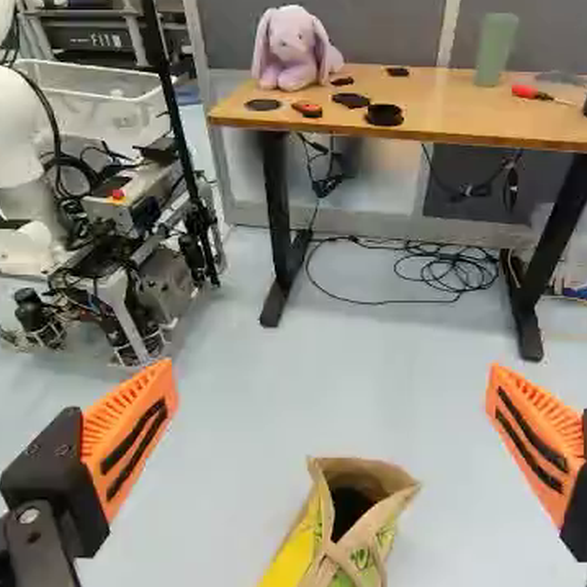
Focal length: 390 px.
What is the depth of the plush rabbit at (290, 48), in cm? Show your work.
Actual size ≈ 20.3 cm
Opposite edges: (255, 48), (336, 48)
Apparent size = 336 - 255 = 81 px
Distance = focal length · actual size / apparent size = 390 · 20.3 / 81 = 97.7 cm
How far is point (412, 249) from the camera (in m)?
1.575
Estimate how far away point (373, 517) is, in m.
0.598
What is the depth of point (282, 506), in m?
0.883
